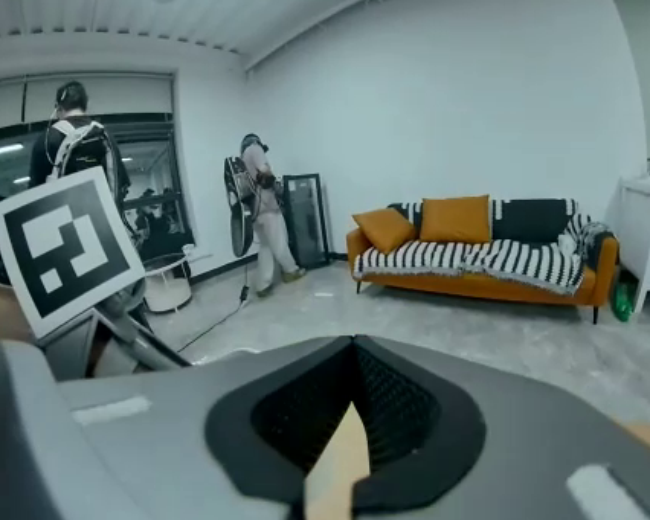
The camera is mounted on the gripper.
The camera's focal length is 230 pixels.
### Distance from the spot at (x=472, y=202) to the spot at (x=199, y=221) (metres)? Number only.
2.796

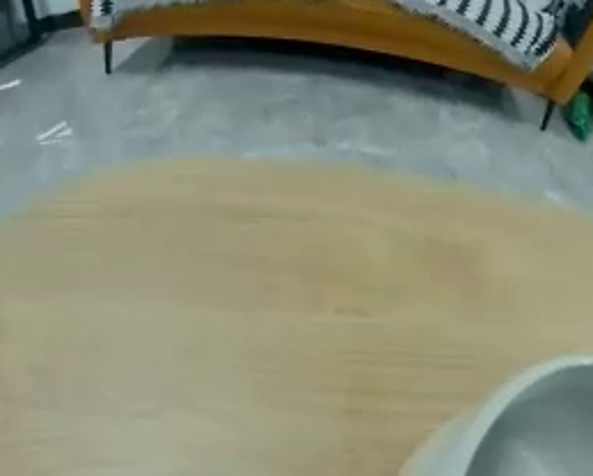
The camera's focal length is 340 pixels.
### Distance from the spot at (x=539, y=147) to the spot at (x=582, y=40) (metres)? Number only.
0.395

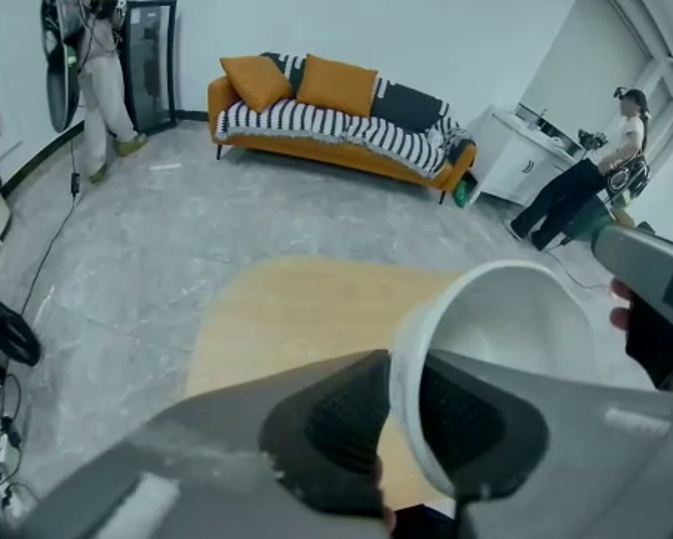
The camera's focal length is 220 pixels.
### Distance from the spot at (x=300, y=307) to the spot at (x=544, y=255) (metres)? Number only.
2.091

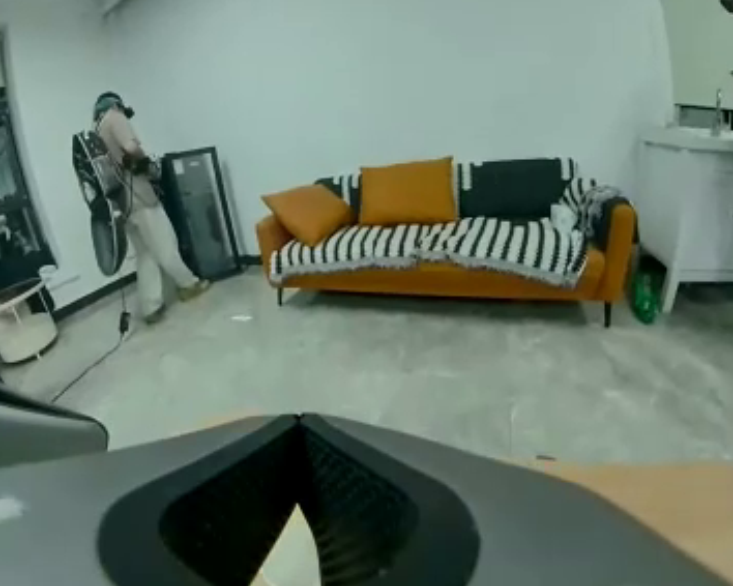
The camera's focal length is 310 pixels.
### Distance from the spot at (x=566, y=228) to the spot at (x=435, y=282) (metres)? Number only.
0.584

